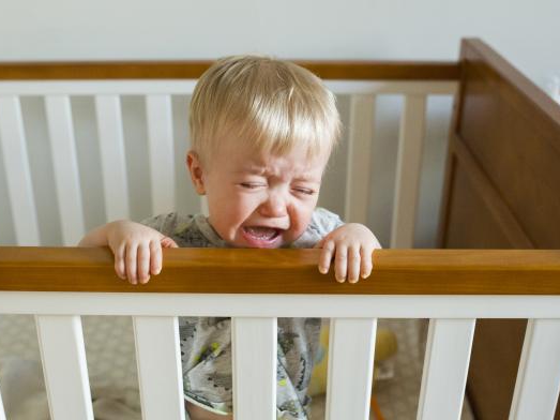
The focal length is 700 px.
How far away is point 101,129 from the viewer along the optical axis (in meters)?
1.34

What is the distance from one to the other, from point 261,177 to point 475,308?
0.25m

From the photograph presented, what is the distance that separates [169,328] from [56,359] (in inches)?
4.7

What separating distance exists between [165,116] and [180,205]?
0.85 ft

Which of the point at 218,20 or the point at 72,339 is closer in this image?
the point at 72,339

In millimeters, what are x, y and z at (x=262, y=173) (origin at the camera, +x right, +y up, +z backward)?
(-18, 38, -725)

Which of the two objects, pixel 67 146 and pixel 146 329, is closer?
pixel 146 329

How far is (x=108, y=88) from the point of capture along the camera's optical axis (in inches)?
51.4

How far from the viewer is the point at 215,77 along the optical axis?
0.75 metres

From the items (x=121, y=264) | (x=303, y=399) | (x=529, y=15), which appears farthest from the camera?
(x=529, y=15)

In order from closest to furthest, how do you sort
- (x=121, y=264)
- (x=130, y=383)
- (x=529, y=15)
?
(x=121, y=264)
(x=130, y=383)
(x=529, y=15)

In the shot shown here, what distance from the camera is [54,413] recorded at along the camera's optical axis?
2.34 ft

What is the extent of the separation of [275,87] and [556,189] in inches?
14.6

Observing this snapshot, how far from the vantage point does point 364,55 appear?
1414 mm

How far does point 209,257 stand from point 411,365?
736mm

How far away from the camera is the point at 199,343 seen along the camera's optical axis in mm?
852

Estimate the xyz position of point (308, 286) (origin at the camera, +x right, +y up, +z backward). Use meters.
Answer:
(0.03, -0.07, -0.64)

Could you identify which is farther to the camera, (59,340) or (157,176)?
(157,176)

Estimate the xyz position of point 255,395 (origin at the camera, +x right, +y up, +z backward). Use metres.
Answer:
(-0.02, -0.19, -0.71)

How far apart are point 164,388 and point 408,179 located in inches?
31.7

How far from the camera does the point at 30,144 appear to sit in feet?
4.79

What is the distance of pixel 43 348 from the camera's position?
68cm

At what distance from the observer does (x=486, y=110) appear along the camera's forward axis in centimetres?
113
